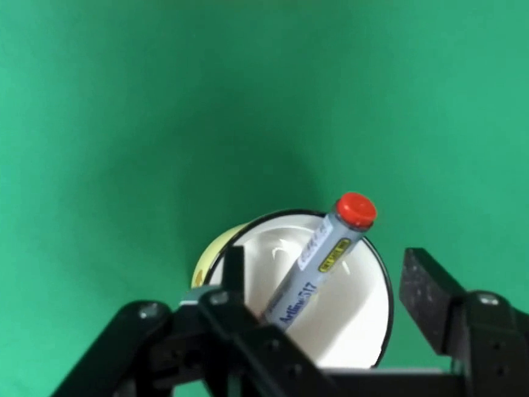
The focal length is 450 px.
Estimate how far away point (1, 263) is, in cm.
25.8
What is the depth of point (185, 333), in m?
0.115
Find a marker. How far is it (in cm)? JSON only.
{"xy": [344, 225], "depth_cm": 17.6}
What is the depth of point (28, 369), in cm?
26.0
